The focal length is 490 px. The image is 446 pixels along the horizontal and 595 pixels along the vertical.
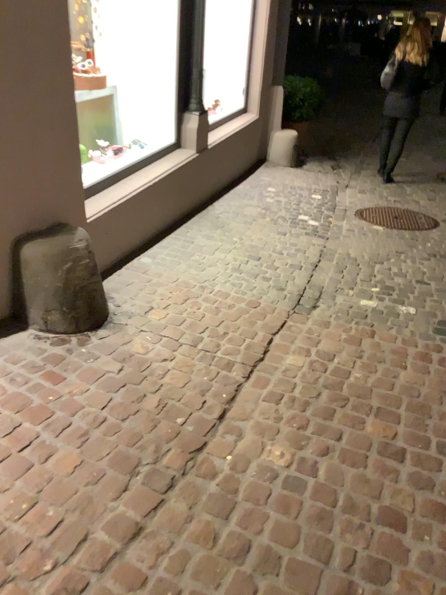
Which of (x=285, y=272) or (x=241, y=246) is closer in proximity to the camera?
(x=285, y=272)

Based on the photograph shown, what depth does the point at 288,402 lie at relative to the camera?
2.04m

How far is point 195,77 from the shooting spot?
13.0ft

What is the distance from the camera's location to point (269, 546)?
141cm

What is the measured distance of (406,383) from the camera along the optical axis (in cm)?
219

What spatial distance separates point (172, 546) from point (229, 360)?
0.99 meters

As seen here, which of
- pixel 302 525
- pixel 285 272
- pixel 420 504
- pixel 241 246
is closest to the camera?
pixel 302 525

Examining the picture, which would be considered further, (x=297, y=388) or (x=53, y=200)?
(x=53, y=200)

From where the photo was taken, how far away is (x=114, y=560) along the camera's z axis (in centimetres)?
135

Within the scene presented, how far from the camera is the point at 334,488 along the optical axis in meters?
1.62

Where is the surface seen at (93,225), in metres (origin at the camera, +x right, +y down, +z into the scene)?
(-0.73, -0.37, 2.77)

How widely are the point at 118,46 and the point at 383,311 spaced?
290cm

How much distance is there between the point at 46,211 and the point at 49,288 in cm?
38

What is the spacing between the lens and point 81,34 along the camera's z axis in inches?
138

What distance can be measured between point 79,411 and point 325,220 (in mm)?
3057

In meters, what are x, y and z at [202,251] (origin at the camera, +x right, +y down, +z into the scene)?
(-0.14, -0.28, 3.46)

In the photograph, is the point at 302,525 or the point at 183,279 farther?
the point at 183,279

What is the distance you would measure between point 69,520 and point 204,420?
618 mm

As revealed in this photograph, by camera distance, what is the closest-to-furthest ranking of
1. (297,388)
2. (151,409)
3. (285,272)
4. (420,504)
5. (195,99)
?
(420,504) → (151,409) → (297,388) → (285,272) → (195,99)

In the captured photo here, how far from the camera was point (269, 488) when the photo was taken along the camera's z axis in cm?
161

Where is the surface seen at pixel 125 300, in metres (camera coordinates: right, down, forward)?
(-0.53, 0.05, 2.69)

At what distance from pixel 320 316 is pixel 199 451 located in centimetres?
125

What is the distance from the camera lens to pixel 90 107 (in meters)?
3.97
